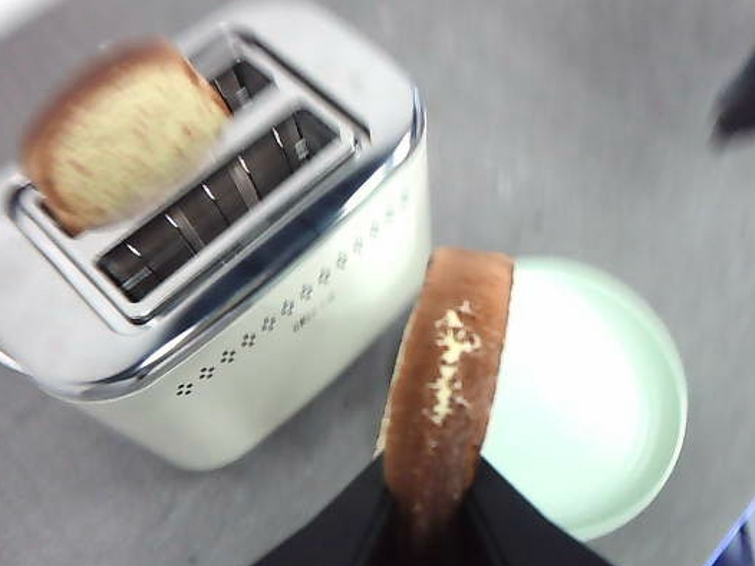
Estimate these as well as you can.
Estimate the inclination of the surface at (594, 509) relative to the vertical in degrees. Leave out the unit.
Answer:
82
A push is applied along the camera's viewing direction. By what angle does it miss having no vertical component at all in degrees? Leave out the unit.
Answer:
62
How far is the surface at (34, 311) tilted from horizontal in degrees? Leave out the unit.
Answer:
3
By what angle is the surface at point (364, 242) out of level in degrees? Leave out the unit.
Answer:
89
